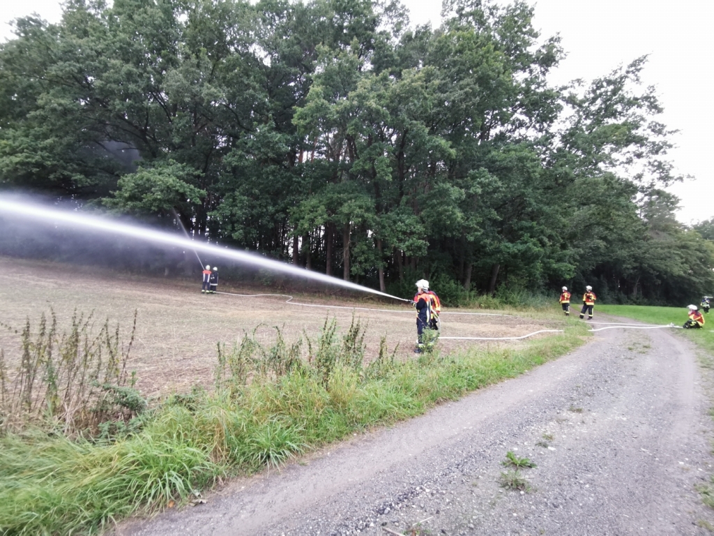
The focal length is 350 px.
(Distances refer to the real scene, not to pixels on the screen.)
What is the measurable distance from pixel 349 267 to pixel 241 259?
7.16 meters

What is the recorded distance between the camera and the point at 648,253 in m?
38.8

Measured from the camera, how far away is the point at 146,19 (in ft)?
71.2

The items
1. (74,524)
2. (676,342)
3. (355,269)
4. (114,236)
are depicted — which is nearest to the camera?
(74,524)

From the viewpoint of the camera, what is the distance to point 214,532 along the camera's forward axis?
7.28 feet

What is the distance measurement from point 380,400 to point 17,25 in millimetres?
34052

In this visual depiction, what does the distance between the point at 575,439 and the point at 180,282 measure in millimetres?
24035

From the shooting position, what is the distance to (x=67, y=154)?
22609 mm

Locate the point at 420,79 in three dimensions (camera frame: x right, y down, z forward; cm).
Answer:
(314, -939, 1734)

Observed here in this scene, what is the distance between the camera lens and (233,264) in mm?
27094

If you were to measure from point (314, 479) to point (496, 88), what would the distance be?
2260cm

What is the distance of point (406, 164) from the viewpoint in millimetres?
21766

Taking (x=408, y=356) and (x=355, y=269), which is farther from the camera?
(x=355, y=269)

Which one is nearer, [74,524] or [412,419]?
[74,524]

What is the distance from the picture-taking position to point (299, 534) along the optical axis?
7.32 ft

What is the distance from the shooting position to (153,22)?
2202 centimetres

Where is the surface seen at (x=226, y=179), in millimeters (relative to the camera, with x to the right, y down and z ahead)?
(-8745, -5978, 23438)

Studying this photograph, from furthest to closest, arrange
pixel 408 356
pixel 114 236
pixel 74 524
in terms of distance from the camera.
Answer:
pixel 114 236 → pixel 408 356 → pixel 74 524

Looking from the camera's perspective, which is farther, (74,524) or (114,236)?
(114,236)

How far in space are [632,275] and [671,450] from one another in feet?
177

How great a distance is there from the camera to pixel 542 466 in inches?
121

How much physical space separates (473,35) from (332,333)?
2138cm

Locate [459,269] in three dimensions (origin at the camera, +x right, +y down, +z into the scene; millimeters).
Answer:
(7700, 131, 26094)
